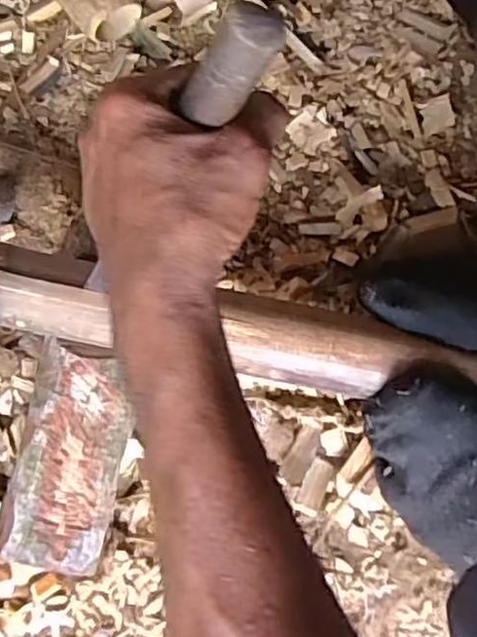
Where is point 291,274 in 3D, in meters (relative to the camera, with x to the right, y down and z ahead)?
(0.041, -0.041, 0.532)

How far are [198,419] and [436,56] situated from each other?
0.465m

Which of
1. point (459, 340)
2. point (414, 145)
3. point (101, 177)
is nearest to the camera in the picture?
point (101, 177)

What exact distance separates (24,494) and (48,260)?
0.149m

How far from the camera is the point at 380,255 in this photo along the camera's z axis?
1.745ft

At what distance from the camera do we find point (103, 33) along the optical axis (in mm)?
535

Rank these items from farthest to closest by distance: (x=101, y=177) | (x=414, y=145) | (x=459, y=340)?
1. (x=414, y=145)
2. (x=459, y=340)
3. (x=101, y=177)

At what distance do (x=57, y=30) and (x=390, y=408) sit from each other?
0.420 metres

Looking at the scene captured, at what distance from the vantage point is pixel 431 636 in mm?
523

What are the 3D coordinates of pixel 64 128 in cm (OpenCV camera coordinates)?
(-15.5, -16.9, 54.1)

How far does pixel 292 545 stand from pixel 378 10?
493 millimetres

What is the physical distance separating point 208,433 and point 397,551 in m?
0.325

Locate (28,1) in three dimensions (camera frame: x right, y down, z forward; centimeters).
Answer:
(-19.8, -29.8, 54.5)

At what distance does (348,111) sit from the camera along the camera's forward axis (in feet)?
1.829

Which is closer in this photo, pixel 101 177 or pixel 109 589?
pixel 101 177

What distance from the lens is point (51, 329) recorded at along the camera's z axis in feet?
1.442

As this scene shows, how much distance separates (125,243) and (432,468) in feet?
1.001

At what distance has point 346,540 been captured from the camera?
20.66 inches

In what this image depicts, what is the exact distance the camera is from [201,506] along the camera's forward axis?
0.243 meters

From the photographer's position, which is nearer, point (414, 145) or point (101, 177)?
point (101, 177)

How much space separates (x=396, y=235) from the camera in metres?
0.532

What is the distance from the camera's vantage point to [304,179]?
550mm
